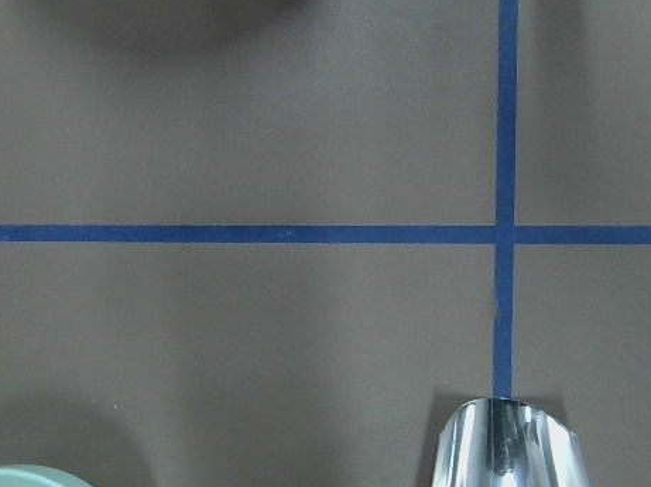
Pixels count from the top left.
<question>Tell me how far into the scene pixel 126,123 sits, measured from the camera. I need it in inches. Return JSON.</question>
<answer>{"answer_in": 14.9}</answer>
<question>What's the distance to pixel 31,393 from the camera position, in inches? Return JSON.</question>
<answer>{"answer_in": 14.9}</answer>
<question>Pixel 116,21 is less than 30 inches from camera, true? Return JSON.</question>
<answer>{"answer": true}</answer>
